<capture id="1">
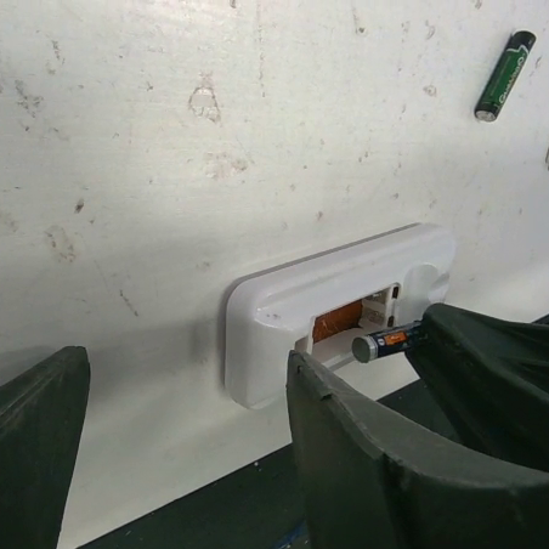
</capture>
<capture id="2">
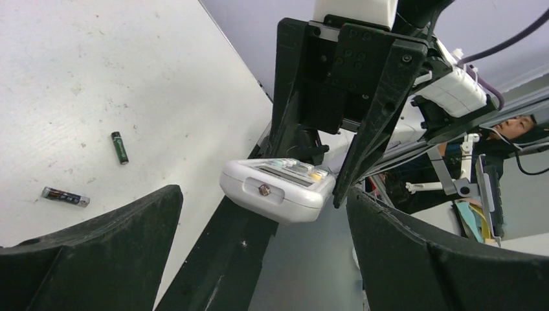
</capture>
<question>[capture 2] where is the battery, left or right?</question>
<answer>Left</answer>
